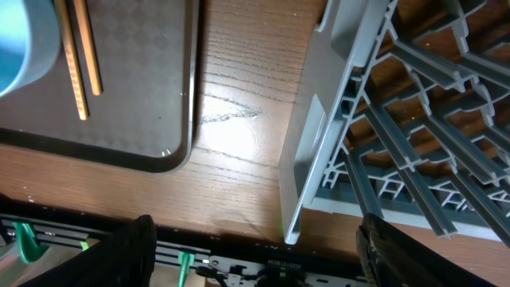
Query: Say someone nudges the bowl located at (29, 22) straight away from the middle of the picture. Would it slide left or right?
Result: left
Query: Tapping the grey lattice rack located at (452, 203) on its right edge sends it which way, toward the centre or away from the centre of the image?
Result: toward the centre
